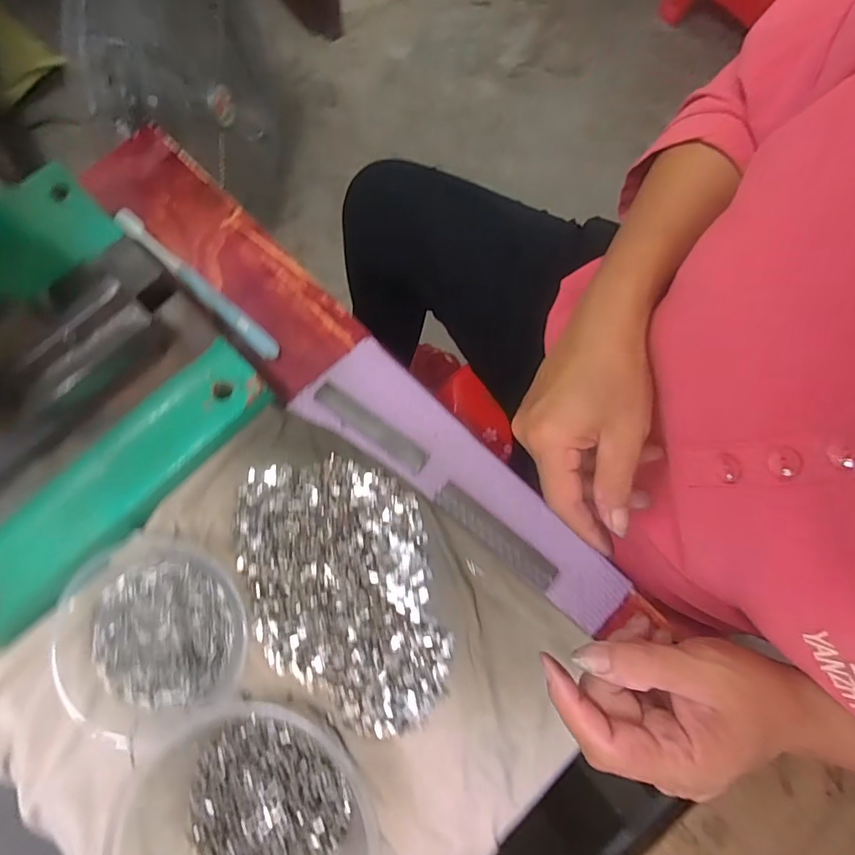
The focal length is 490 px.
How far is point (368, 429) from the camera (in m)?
0.372
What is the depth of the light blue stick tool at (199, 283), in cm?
40.5
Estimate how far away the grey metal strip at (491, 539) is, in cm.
34.9
